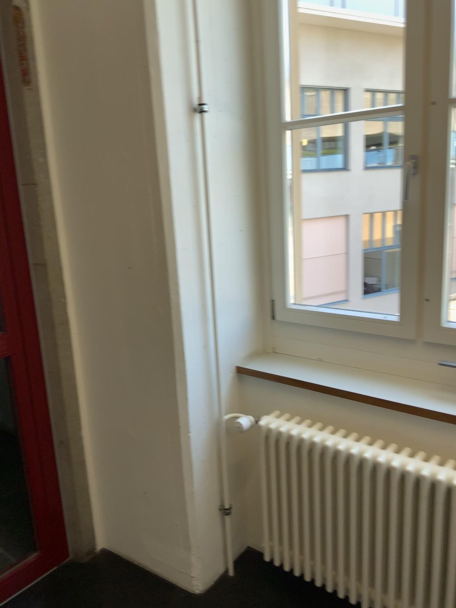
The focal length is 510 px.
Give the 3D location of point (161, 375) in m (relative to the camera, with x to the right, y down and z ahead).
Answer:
(-0.25, 0.29, 1.89)

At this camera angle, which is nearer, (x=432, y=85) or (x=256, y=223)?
(x=432, y=85)

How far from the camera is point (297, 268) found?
226cm

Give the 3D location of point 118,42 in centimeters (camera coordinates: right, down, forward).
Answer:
(-36, -85, 169)

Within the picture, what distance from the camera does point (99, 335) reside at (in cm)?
206

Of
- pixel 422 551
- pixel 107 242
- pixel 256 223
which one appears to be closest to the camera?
pixel 422 551

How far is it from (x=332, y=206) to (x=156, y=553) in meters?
1.76

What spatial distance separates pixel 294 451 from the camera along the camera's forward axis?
1.82m

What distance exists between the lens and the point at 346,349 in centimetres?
202

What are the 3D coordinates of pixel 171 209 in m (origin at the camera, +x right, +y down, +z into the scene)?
(-0.19, -0.30, 1.70)

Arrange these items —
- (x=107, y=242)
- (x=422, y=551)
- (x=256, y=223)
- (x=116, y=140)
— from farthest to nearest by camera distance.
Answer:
(x=256, y=223), (x=107, y=242), (x=116, y=140), (x=422, y=551)

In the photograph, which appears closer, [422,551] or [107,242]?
[422,551]

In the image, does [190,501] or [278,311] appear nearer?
[190,501]

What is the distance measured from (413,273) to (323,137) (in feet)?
3.04

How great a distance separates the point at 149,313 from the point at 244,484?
89cm

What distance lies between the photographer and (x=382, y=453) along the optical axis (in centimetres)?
163

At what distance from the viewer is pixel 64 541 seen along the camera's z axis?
2.21 metres

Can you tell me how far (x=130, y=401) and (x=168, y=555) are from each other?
2.21 ft

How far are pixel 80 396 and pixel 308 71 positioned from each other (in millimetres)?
1757

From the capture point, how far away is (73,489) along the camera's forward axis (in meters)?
2.22

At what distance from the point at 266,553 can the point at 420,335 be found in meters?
1.08

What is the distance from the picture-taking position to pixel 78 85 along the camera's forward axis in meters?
1.85

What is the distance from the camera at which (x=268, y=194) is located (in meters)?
2.04
